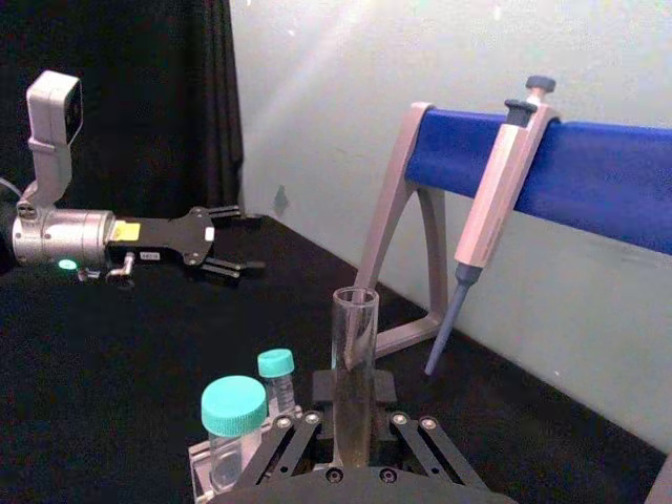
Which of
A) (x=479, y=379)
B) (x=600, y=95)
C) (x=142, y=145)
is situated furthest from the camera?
(x=142, y=145)

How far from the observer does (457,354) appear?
475 mm

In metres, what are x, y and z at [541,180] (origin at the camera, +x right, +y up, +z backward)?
(0.145, 0.050, -0.287)

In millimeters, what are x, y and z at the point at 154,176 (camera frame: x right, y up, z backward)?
(-412, 174, -947)

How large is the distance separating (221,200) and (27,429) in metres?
0.736

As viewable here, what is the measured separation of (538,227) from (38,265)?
1.600 feet

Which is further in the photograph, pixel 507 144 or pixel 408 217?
pixel 408 217

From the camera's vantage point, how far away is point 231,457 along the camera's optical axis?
217mm

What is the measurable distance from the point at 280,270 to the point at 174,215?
459mm

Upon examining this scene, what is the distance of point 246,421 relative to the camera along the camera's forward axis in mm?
206

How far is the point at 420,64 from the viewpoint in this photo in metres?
0.510

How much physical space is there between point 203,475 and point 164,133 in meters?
0.853

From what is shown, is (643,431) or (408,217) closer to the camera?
(643,431)

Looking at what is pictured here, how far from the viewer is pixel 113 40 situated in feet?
2.703

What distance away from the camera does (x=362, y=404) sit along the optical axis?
0.461 ft

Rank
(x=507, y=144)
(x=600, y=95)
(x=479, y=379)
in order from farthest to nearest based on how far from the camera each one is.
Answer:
(x=479, y=379)
(x=600, y=95)
(x=507, y=144)

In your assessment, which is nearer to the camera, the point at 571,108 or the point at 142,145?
the point at 571,108

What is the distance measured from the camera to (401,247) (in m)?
0.598

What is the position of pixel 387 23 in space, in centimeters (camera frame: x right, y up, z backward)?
(7.1, 30.1, -54.1)

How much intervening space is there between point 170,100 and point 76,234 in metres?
0.642

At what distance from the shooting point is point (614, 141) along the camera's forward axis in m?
0.254

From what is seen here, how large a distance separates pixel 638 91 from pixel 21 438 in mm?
579

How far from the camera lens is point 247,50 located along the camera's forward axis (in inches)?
34.70
